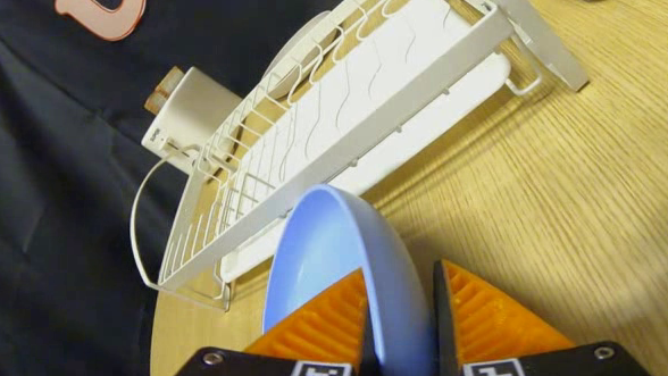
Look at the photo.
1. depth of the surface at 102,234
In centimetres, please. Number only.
89.5
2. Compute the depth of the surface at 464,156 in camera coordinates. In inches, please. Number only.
9.8
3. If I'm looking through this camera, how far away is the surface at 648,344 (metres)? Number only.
0.103
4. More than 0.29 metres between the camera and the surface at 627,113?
No.
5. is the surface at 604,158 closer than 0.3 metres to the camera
Yes.
